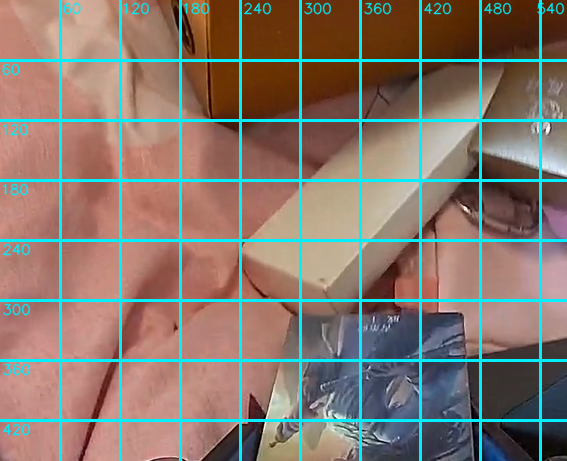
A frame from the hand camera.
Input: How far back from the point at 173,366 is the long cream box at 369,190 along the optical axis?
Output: about 7.6 centimetres
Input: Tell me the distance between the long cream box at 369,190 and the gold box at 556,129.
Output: about 8.3 centimetres
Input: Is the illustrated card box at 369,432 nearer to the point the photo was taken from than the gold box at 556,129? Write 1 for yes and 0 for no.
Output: 1
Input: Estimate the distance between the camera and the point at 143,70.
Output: about 25.6 centimetres
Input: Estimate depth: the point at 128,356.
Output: about 16.9 centimetres
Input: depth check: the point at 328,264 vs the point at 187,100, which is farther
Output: the point at 187,100
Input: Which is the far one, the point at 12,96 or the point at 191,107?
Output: the point at 191,107
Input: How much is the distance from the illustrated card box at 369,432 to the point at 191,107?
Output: about 17.5 centimetres
